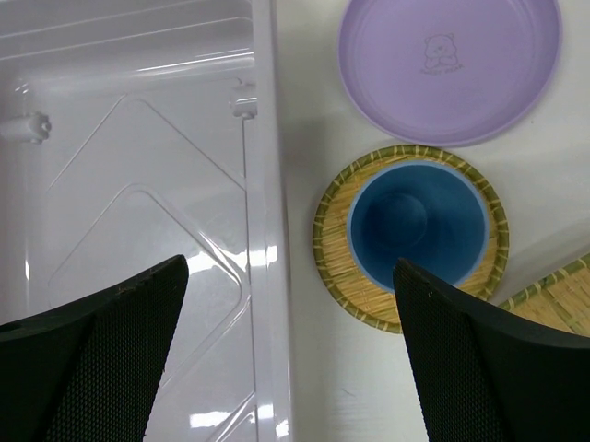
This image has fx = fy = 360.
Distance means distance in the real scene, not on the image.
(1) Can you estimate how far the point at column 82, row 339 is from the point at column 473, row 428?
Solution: Approximately 8.9 centimeters.
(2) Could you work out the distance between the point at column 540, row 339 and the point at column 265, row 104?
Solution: Approximately 24.5 centimeters.
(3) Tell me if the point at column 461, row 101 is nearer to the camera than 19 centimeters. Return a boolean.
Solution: False
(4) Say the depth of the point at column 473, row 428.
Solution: Approximately 8.0 centimeters.
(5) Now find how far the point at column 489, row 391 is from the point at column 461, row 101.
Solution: Approximately 33.4 centimeters.
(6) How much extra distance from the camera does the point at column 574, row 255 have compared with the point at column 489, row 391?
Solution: Approximately 25.7 centimeters.
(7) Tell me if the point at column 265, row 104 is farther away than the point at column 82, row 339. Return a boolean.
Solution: True
